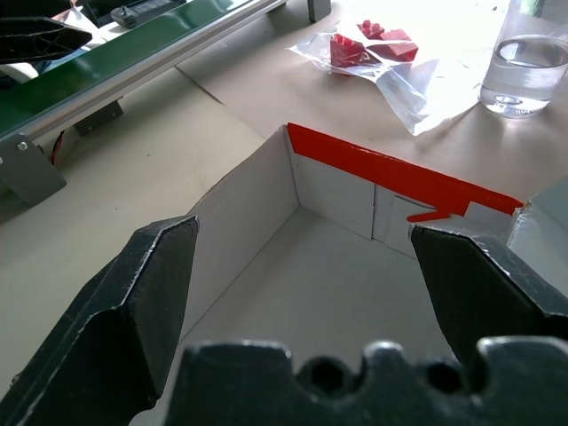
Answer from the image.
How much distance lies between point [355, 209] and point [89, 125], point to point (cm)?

~32.8 centimetres

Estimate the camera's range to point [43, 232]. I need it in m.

~0.303 metres

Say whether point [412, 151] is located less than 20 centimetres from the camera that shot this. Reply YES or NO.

NO

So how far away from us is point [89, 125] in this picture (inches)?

~15.7 inches

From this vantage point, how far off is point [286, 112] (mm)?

~382 millimetres

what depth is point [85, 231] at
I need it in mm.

~299 millimetres

